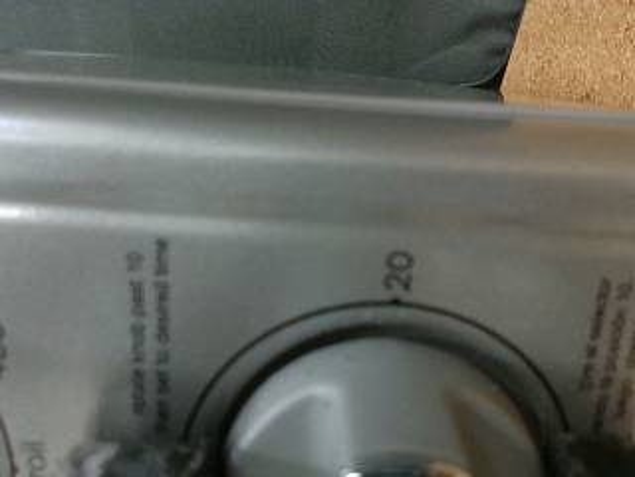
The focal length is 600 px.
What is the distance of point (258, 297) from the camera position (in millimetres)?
61

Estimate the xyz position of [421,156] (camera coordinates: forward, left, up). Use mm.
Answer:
(59, -9, 8)

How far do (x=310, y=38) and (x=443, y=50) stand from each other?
0.071 metres

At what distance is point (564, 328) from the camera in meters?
0.062

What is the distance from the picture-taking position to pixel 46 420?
6.4 cm

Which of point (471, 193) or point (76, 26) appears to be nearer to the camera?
point (471, 193)

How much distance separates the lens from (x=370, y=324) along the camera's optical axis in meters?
0.062

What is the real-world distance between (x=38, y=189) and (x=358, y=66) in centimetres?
28.9

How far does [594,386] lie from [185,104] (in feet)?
0.169

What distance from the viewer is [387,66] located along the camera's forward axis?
12.95 inches

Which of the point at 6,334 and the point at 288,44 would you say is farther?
the point at 288,44

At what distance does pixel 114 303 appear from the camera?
0.060 m

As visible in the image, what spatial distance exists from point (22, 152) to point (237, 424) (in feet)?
0.112

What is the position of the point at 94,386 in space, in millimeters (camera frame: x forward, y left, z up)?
(63, 24, -15)

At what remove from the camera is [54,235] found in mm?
58

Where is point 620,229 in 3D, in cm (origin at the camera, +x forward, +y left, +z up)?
(6.0, -2.9, 0.1)

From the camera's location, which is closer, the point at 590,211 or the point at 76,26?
the point at 590,211

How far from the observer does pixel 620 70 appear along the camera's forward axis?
21.6 centimetres

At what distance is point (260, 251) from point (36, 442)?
3.2 centimetres

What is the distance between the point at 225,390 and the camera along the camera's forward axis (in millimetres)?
64
